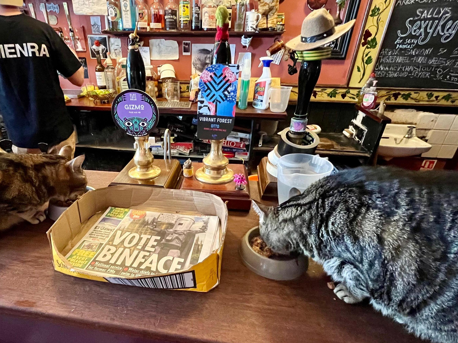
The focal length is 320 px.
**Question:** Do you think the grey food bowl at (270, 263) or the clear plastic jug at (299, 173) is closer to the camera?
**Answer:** grey food bowl

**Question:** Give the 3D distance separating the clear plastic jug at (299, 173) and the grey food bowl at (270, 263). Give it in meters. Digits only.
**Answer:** 0.32

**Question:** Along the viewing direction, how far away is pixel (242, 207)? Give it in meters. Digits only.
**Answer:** 0.84

